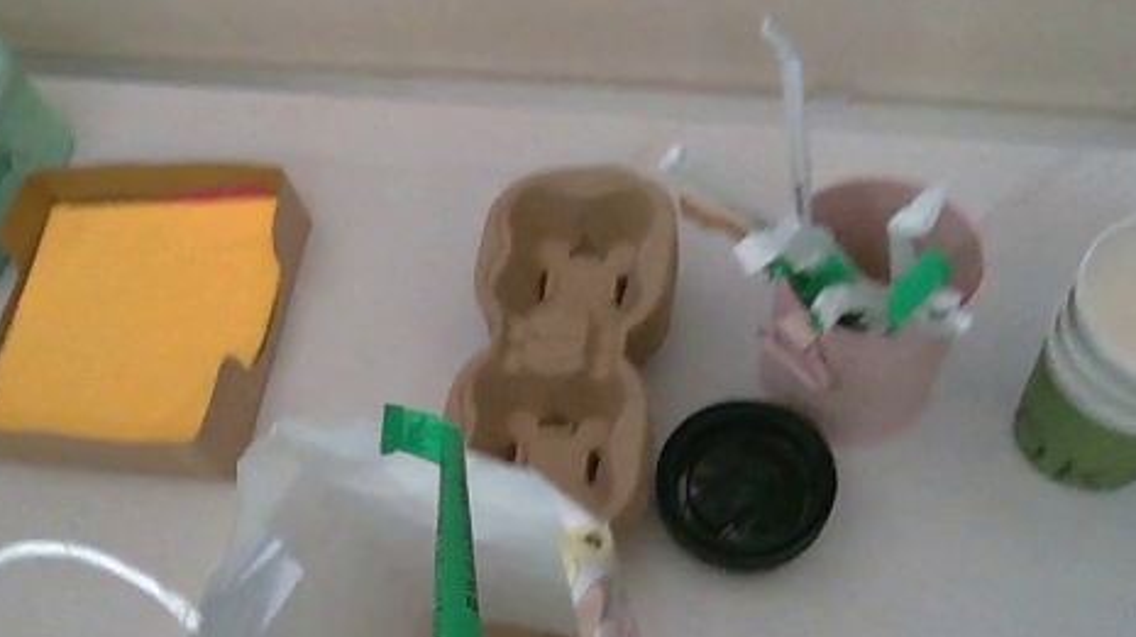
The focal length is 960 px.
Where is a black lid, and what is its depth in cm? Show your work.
Location: (748, 474)
Endpoints: (746, 403), (746, 569)
Apparent span = 569 - 403 = 166 px
True span ~ 8.9 cm
Distance = focal length * true span / apparent span = 960 * 8.9 / 166 = 51.5 cm
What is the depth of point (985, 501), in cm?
50.3
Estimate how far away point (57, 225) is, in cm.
71.8
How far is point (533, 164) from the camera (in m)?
0.67
